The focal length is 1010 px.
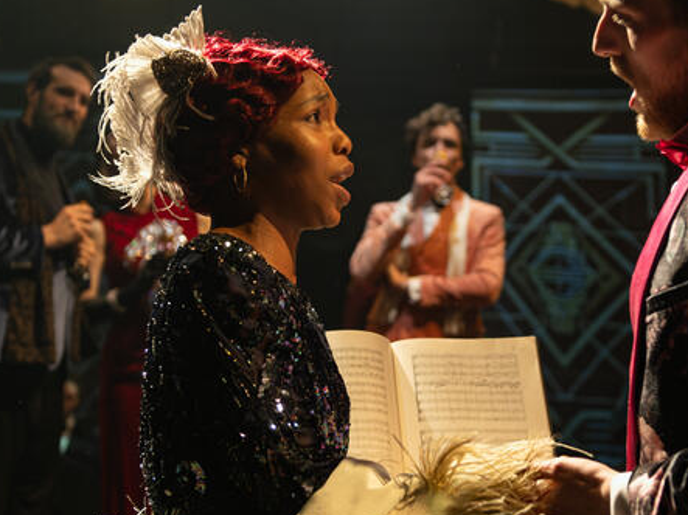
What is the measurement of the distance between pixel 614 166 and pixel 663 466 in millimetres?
4980

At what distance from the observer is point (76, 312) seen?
528cm

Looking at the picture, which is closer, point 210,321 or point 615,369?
point 210,321

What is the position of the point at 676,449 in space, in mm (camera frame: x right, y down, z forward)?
(403, 232, 1191)

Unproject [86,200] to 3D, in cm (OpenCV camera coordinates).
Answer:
(-138, -30, 549)

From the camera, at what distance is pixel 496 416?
1785 millimetres

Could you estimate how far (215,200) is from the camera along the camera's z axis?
5.51 feet

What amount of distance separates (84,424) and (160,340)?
422 centimetres

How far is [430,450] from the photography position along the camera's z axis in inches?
59.3

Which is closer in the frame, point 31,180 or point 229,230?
point 229,230

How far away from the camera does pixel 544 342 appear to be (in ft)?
18.9

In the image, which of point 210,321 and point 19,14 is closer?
point 210,321

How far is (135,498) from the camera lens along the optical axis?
5.13 meters

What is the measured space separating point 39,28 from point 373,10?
1.91 meters

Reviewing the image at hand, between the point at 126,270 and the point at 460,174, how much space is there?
6.36 feet

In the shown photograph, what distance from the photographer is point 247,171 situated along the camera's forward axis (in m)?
1.68

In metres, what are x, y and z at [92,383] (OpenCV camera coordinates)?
(-1.36, 0.69, 5.48)

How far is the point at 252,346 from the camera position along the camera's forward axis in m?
1.42

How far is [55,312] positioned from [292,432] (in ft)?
13.1

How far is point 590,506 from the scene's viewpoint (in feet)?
4.52

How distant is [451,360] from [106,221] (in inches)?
155
